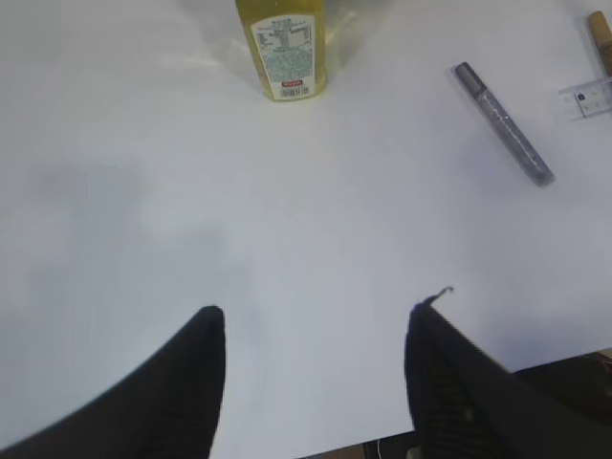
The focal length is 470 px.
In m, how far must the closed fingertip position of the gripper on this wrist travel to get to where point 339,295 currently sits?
0.27

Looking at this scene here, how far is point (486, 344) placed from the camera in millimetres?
379

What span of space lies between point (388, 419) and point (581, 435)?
1.089ft

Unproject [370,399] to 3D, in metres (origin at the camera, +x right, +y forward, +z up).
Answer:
(0.050, 0.374, -0.146)

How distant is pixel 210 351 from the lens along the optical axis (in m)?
0.10

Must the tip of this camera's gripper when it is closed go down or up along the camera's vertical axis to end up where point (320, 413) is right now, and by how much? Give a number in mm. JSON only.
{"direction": "down", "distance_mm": 126}

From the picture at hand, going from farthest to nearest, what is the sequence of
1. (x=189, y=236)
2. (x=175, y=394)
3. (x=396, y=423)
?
(x=189, y=236) → (x=396, y=423) → (x=175, y=394)

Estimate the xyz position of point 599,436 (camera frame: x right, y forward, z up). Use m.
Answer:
(0.041, 0.067, -0.031)

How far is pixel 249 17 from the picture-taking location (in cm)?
30.7

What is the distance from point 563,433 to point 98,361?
39.3 centimetres

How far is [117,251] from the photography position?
407 millimetres

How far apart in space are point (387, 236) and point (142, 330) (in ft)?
0.72

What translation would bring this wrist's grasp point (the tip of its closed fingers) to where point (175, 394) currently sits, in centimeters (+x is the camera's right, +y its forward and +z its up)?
(-2.5, -3.9, 0.1)

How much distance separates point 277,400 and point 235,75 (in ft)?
0.94

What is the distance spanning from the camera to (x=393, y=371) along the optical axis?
0.38 meters

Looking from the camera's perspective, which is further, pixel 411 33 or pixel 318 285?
pixel 411 33

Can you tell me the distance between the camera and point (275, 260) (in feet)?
1.31

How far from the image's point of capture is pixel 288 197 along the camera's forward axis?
41.0cm

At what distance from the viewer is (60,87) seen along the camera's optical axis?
1.448 ft

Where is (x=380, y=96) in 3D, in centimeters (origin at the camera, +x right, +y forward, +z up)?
(6.6, 42.6, 10.7)

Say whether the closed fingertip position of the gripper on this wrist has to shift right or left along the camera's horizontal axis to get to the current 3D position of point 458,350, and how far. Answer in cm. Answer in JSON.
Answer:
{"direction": "right", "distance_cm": 2.8}

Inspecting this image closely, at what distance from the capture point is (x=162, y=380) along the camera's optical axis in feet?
0.27

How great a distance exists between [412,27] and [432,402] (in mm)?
408

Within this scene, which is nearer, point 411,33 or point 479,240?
point 479,240

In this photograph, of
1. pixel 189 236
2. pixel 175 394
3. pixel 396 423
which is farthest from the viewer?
pixel 189 236

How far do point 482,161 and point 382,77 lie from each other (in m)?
0.12
